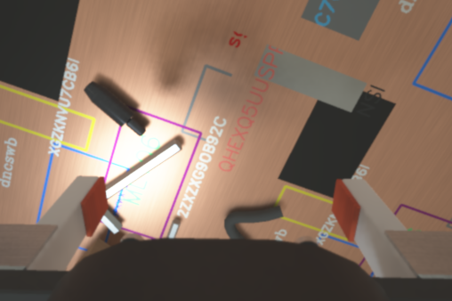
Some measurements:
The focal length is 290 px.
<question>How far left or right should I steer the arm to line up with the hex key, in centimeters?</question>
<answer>left by 4.8</answer>
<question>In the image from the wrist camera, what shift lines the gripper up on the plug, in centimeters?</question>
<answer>left by 5.5, up by 1.7</answer>
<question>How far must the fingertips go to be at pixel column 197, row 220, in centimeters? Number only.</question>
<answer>8.3</answer>
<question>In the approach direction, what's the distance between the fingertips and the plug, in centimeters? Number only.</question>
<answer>4.9</answer>
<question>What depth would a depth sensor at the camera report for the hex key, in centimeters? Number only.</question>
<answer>16.7</answer>
